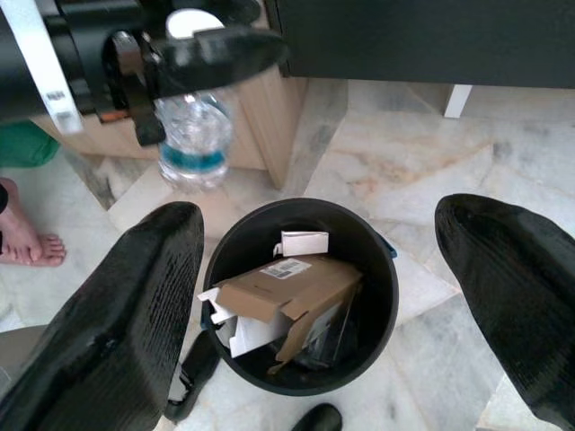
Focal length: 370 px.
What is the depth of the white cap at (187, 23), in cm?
15.9
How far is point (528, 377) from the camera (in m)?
0.070
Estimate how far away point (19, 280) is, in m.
0.955
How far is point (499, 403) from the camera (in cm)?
66.6
